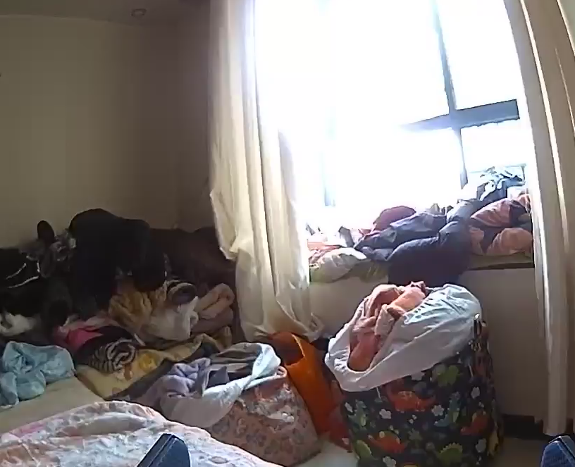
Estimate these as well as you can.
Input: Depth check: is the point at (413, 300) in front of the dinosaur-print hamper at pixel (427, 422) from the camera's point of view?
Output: No
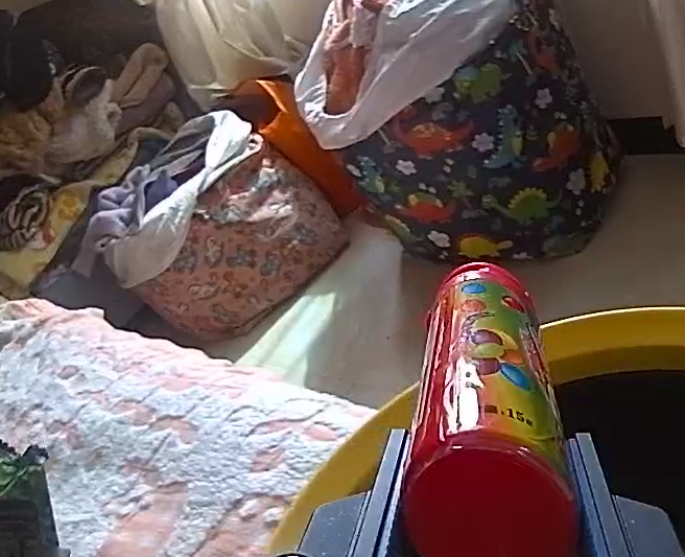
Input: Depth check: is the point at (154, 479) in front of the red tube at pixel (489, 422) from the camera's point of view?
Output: No
